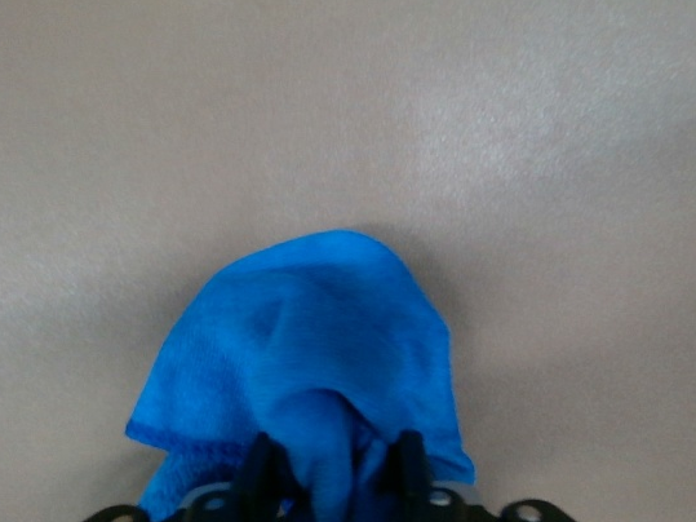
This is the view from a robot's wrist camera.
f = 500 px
Question: Which is nearest the camera out of the spot at column 604, row 372 and the spot at column 367, row 513?
A) the spot at column 367, row 513
B) the spot at column 604, row 372
Answer: A

Question: Could you tell me how far apart the spot at column 367, row 513 and the spot at column 604, row 372 really are?
A) 9 centimetres
B) 16 centimetres
Answer: A

Question: Tell me how far into the scene the spot at column 156, row 365 sits, measured from the camera.
A) 10 centimetres
B) 6 centimetres
C) 15 centimetres
D) 4 centimetres
Answer: C

